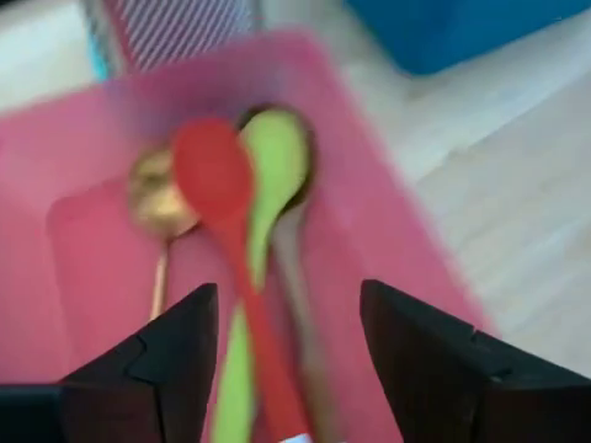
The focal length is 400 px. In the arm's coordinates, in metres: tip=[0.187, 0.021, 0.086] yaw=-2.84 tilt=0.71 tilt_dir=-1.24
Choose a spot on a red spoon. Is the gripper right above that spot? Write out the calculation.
Red spoon: pixel (223, 198)
Spot straight below the gripper: (276, 329)
Gap right in the image ≈ -0.026 m
Gap up in the image ≈ 0.064 m
Image right, in the arm's axes = (cos(yaw), sin(yaw)) = (cos(-2.84), sin(-2.84)) = (-0.955, -0.297)
Image up, in the arm's axes = (-sin(yaw), cos(yaw)) = (0.297, -0.955)
Move = gap right × image right + gap up × image up = -0.026 × (-0.955, -0.297) + 0.064 × (0.297, -0.955) = (0.044, -0.053) m
Goal = tip + move = (0.187, 0.021) + (0.044, -0.053) = (0.231, -0.032) m
Distance to move = √(0.044² + (-0.053)²) = 0.069 m
Lined up (within 0.02 m)? 0.069 ≥ 0.02, so no
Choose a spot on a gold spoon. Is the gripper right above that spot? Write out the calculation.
Gold spoon: pixel (154, 203)
Spot straight below the gripper: (276, 329)
Gap right in the image ≈ -0.066 m
Gap up in the image ≈ 0.070 m
Image right, in the arm's axes = (cos(yaw), sin(yaw)) = (cos(-2.84), sin(-2.84)) = (-0.955, -0.297)
Image up, in the arm's axes = (-sin(yaw), cos(yaw)) = (0.297, -0.955)
Move = gap right × image right + gap up × image up = -0.066 × (-0.955, -0.297) + 0.070 × (0.297, -0.955) = (0.084, -0.047) m
Goal = tip + move = (0.187, 0.021) + (0.084, -0.047) = (0.271, -0.026) m
Distance to move = √(0.084² + (-0.047)²) = 0.096 m
Lined up (within 0.02 m)? 0.096 ≥ 0.02, so no
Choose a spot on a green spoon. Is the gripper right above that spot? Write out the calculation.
Green spoon: pixel (277, 161)
Spot straight below the gripper: (276, 329)
Gap right in the image ≈ 0.002 m
Gap up in the image ≈ 0.085 m
Image right, in the arm's axes = (cos(yaw), sin(yaw)) = (cos(-2.84), sin(-2.84)) = (-0.955, -0.297)
Image up, in the arm's axes = (-sin(yaw), cos(yaw)) = (0.297, -0.955)
Move = gap right × image right + gap up × image up = 0.002 × (-0.955, -0.297) + 0.085 × (0.297, -0.955) = (0.023, -0.082) m
Goal = tip + move = (0.187, 0.021) + (0.023, -0.082) = (0.210, -0.061) m
Distance to move = √(0.023² + (-0.082)²) = 0.085 m
Lined up (within 0.02 m)? 0.085 ≥ 0.02, so no
